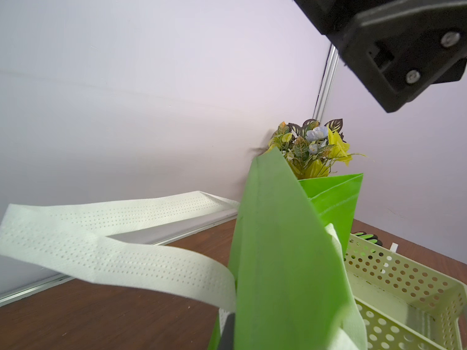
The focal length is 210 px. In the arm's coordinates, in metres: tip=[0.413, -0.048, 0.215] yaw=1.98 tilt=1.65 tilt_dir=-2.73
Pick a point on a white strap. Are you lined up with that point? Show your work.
White strap: at (89, 257)
Spot straight below the gripper: (235, 316)
Error right in the image ≈ -0.072 m
Error up in the image ≈ 0.013 m
Image right, in the arm's axes = (cos(yaw), sin(yaw)) = (cos(1.98), sin(1.98)) = (-0.398, 0.917)
Image up, in the arm's axes = (-sin(yaw), cos(yaw)) = (-0.917, -0.398)
Move = error right × image right + error up × image up = -0.072 × (-0.398, 0.917) + 0.013 × (-0.917, -0.398) = (0.017, -0.071) m
New position = tip + move = (0.413, -0.048) + (0.017, -0.071) = (0.430, -0.119) m
Length of the move = √(0.017² + (-0.071)²) = 0.073 m
Lined up (within 0.02 m)? 0.073 ≥ 0.02, so no
